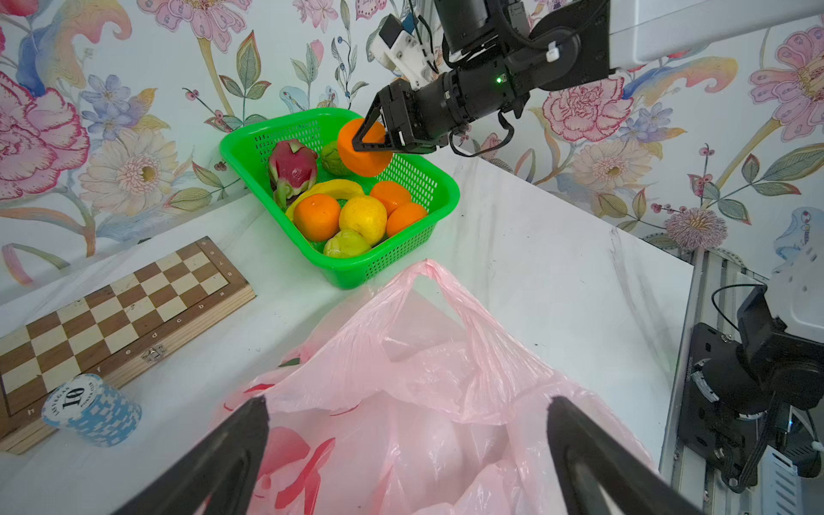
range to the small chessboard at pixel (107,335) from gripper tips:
16.3 in.
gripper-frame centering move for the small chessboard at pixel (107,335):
13.3 in left and 5.5 in down.
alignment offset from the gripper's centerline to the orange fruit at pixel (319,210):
5.3 in left and 2.5 in down.
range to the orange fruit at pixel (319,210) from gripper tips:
15.8 in.
